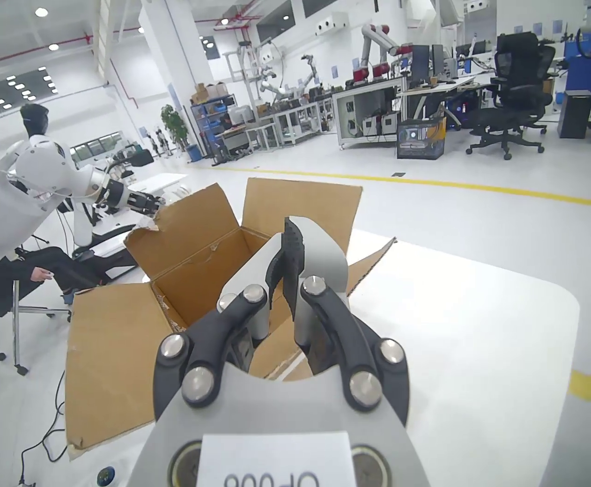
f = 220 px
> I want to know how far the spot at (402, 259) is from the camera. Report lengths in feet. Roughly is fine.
2 ft
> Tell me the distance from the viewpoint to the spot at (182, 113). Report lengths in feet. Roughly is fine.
18 ft
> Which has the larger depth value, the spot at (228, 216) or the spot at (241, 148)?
the spot at (241, 148)
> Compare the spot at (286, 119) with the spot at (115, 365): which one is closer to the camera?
the spot at (115, 365)
